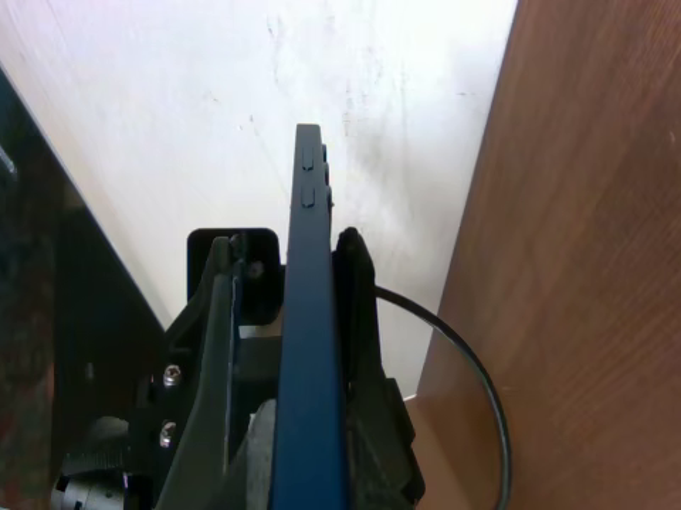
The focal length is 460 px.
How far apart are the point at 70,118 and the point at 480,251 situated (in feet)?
1.415

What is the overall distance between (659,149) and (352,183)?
255 mm

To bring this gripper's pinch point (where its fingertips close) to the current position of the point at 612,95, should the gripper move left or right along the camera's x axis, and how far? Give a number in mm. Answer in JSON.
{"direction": "right", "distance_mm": 187}

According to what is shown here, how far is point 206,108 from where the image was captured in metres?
0.355

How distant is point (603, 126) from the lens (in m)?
0.331

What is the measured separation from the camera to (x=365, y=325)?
12.2 cm

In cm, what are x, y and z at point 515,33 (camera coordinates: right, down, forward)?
(14.5, -18.4, 38.5)

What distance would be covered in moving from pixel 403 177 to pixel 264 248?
29.8 centimetres

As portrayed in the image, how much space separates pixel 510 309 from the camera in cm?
51.9

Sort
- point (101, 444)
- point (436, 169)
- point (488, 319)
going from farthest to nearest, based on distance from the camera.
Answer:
point (488, 319), point (436, 169), point (101, 444)

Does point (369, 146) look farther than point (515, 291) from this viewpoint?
No

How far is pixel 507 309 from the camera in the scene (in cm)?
52.2

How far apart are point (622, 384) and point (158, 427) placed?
0.374m

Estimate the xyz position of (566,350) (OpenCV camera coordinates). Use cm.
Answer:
(21.1, 9.0, 44.0)

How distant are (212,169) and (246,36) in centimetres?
11.8

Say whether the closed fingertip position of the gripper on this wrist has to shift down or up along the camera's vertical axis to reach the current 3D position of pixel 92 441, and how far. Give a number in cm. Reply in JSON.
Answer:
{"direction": "down", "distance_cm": 5.6}

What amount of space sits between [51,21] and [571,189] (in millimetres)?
391

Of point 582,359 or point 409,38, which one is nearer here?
point 409,38

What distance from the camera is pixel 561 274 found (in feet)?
1.371

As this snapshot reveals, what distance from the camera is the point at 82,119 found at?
330 millimetres

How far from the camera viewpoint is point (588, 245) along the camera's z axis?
1.234 ft

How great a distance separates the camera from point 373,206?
0.503 m

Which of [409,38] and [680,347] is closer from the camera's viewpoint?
[680,347]

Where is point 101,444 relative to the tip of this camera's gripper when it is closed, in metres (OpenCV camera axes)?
(-0.110, 0.056, 0.120)

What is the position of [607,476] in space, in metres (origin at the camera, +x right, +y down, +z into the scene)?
(0.247, 0.206, 0.435)

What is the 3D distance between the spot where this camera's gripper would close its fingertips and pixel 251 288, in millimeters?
122

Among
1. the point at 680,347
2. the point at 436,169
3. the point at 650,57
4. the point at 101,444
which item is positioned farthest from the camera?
the point at 436,169
